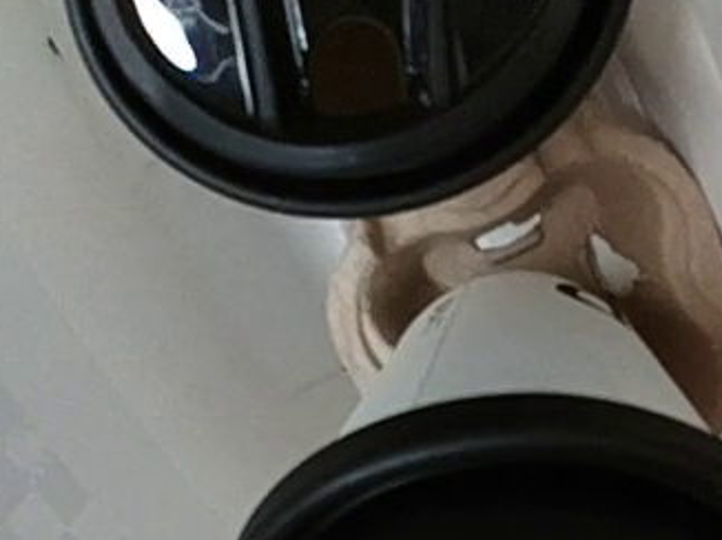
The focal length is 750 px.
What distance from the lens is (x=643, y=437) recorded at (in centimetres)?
7.4

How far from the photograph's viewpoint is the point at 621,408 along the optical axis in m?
0.08

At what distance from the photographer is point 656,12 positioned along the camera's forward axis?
7.21 inches

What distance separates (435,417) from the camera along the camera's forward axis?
0.08 m

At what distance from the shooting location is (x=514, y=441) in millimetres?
76

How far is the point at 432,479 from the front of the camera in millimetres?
79

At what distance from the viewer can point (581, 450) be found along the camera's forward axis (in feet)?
0.24
